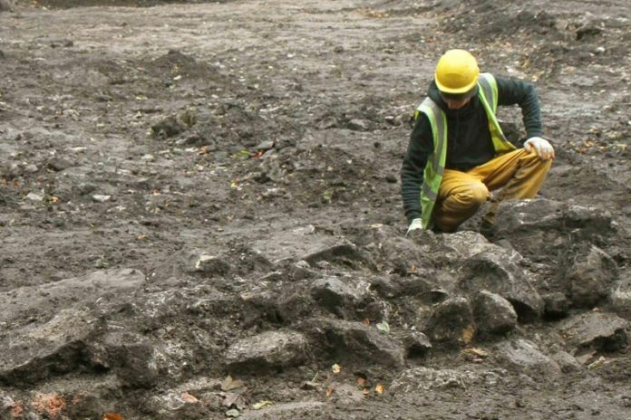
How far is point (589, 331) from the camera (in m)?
5.285
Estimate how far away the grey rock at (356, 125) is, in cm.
913.3
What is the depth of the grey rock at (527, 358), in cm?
502.7
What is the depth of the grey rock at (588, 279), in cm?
559.4
